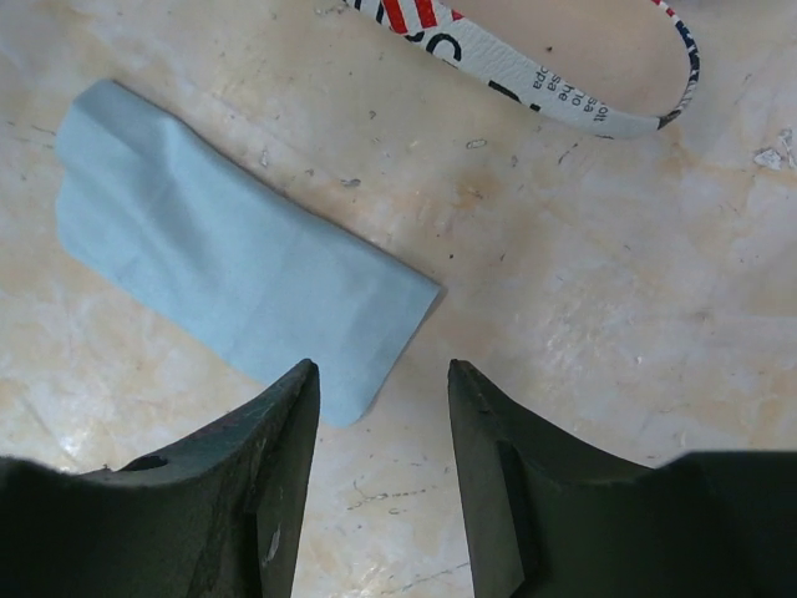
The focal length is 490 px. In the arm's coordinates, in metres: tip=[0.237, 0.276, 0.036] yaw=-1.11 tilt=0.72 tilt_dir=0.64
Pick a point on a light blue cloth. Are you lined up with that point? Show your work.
Light blue cloth: pixel (275, 287)
Where the gripper would land if lowered vertically: (397, 349)
Error right in the picture ≈ -0.043 m
Error up in the picture ≈ 0.020 m
Picture right, in the arm's axes = (cos(yaw), sin(yaw)) = (cos(-1.11), sin(-1.11)) = (0.445, -0.896)
Picture up, in the arm's axes = (-sin(yaw), cos(yaw)) = (0.896, 0.445)
Move = error right × picture right + error up × picture up = -0.043 × (0.445, -0.896) + 0.020 × (0.896, 0.445) = (-0.001, 0.047) m
Target = tip + move = (0.237, 0.276) + (-0.001, 0.047) = (0.236, 0.323) m
Length of the move = √((-0.001)² + 0.047²) = 0.047 m
Lined up (within 0.02 m)? 0.047 ≥ 0.02, so no
